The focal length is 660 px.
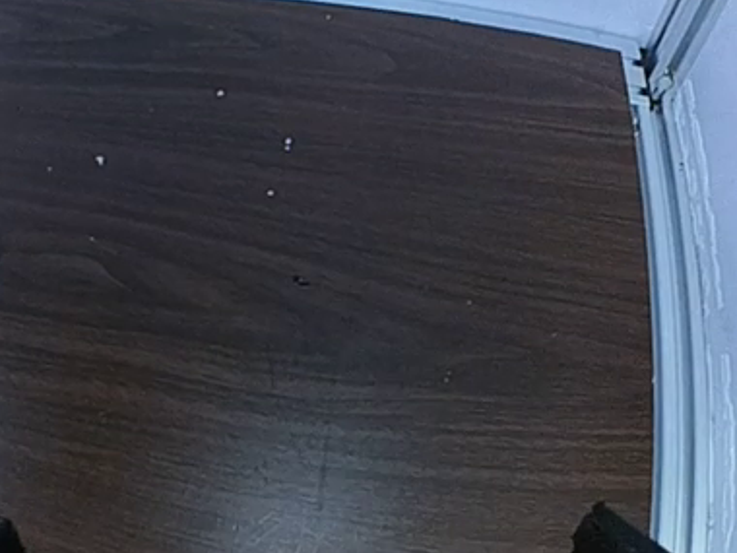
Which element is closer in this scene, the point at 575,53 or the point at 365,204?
the point at 365,204

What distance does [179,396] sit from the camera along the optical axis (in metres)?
0.306

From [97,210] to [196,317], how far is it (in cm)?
9.0

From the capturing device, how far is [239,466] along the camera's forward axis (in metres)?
0.293

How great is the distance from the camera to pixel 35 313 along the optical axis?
1.040 ft

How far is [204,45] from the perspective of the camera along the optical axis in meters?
0.409

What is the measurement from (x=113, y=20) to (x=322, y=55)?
0.155 metres

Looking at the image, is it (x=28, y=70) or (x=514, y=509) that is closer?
(x=514, y=509)

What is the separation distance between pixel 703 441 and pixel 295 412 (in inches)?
8.41

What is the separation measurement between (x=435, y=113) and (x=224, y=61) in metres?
0.141

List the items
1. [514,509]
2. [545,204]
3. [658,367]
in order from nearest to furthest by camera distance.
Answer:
[514,509], [658,367], [545,204]

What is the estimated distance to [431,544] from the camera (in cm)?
28.4

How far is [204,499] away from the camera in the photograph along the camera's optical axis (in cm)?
28.5

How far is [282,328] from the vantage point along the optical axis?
0.326 meters

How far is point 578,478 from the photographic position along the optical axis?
0.991 ft

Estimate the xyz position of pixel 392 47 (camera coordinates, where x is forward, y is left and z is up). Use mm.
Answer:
(418, -18, 151)

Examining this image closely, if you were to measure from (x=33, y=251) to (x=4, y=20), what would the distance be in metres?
0.214

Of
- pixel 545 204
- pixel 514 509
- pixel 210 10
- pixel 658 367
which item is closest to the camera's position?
pixel 514 509

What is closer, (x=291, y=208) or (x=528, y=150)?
(x=291, y=208)

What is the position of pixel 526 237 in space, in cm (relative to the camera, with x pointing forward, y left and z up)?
(36.0, -8.8, 2.1)

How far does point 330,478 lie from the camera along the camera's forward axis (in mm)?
295

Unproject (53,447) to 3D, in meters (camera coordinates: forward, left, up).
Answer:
(0.287, 0.150, -0.086)

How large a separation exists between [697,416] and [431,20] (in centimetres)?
30.7
